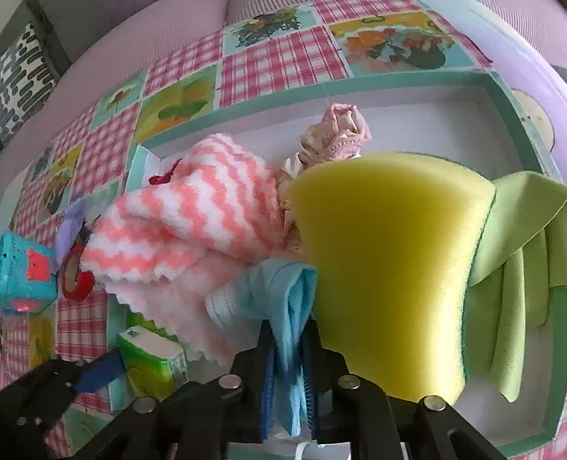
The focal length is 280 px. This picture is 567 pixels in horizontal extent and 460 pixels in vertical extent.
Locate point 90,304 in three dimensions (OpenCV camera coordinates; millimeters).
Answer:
(-196, 70, 225)

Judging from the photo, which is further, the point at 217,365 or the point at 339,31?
the point at 339,31

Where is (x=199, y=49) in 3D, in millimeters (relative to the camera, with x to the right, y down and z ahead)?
(-112, -248, 308)

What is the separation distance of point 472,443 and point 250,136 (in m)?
0.224

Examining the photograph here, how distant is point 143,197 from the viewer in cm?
13.1

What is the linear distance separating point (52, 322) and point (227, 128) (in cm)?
31.0

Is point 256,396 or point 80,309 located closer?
point 256,396

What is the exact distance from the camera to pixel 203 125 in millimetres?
208

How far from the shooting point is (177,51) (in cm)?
32.8

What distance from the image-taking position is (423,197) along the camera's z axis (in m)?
0.074

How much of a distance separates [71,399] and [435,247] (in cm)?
20.6

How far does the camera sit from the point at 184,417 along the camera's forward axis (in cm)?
6.4

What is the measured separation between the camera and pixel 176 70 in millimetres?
307

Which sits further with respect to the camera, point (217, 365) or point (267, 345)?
point (217, 365)

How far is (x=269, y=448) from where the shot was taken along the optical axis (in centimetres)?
13.5

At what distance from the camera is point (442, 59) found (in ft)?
0.602

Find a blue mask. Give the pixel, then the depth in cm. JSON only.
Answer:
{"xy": [281, 298], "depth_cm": 9.8}

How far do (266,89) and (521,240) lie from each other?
0.231 meters
